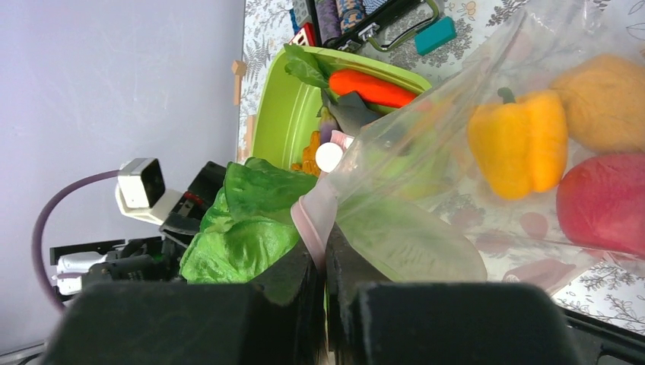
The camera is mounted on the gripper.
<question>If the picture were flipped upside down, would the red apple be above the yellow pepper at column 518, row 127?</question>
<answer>yes</answer>
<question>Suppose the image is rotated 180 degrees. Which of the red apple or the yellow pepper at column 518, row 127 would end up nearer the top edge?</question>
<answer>the red apple</answer>
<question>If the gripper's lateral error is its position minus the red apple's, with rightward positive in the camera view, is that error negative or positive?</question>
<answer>negative</answer>
